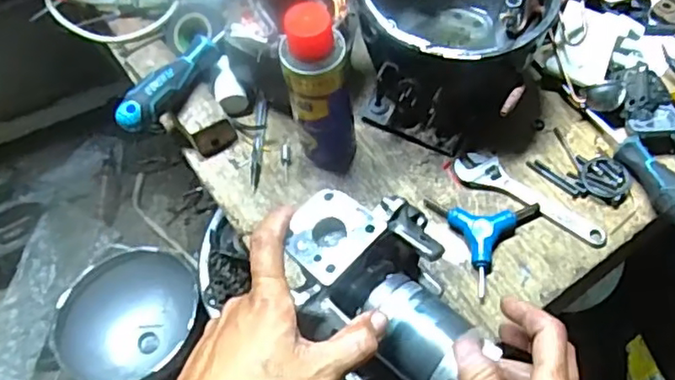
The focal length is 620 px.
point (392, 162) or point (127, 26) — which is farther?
point (127, 26)

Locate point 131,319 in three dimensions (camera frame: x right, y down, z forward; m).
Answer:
(-0.262, 0.167, 0.846)

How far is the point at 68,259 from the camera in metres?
0.880

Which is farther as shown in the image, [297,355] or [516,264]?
[516,264]

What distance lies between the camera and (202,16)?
0.623 metres

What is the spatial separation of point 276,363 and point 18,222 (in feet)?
2.119

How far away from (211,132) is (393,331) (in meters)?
0.272

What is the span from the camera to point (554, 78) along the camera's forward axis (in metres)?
0.602

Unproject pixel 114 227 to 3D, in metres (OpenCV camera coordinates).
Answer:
(-0.313, 0.053, 0.932)

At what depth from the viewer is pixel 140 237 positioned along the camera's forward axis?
3.024 ft

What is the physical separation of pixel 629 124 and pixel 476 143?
14.5 cm

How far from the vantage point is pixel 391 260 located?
0.470 m

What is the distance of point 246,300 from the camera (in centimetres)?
40.0

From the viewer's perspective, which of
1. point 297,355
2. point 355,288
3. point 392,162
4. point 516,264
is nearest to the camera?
point 297,355

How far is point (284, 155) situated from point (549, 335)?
0.983 feet

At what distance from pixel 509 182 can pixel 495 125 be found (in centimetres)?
6.1

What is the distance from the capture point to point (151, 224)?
926 mm

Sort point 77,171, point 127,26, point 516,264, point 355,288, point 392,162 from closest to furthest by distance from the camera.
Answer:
point 355,288 → point 516,264 → point 392,162 → point 127,26 → point 77,171

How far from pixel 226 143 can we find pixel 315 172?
90mm

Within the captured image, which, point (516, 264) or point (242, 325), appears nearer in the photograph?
point (242, 325)

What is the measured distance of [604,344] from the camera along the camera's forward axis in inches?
29.63

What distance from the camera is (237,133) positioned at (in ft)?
2.010

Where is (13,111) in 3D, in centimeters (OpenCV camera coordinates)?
(-46.4, -11.4, 96.1)
